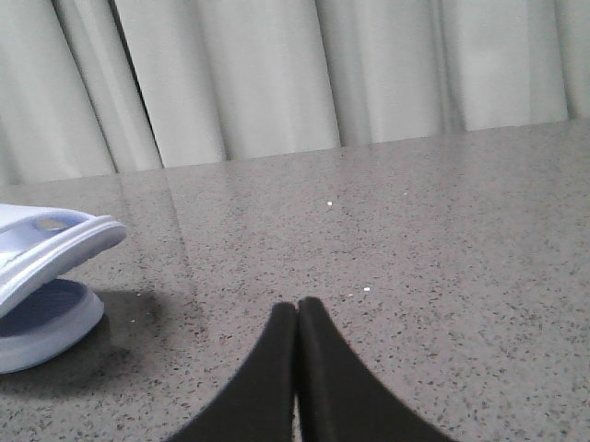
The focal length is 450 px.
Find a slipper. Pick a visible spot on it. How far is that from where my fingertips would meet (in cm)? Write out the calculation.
Where the fingertips would meet: pixel (301, 333), depth ~ 11.7 cm
Slipper: pixel (48, 313), depth ~ 28.4 cm
Ahead = object depth - fingertip depth = 28.4 - 11.7 = 16.7 cm
Right of the fingertips ~ -15.7 cm
Down from the fingertips ~ 3.2 cm
Distance = sqrt(ahead**2 + right**2 + down**2) = sqrt(16.7**2 + (-15.7)**2 + 3.2**2) = 23.1 cm
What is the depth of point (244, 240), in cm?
39.6
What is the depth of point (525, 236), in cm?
32.7
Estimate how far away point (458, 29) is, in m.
0.563
